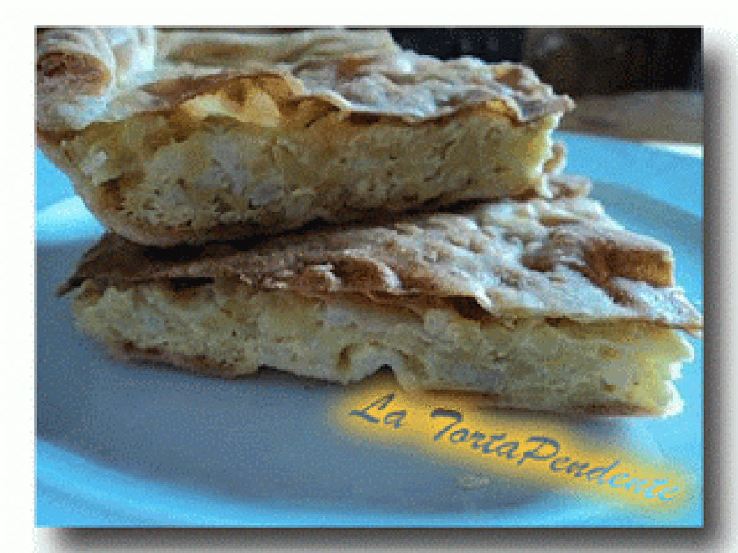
1. What size is the savory pie slice located at column 414, row 306 along its longest edge?
[A] 1.6 inches [B] 2.8 inches [C] 5.1 inches
C
2. Give the depth of the savory pie slice located at column 414, row 306 relative to the camera.
[A] 10.3 inches [B] 20.5 inches [C] 5.1 inches
A
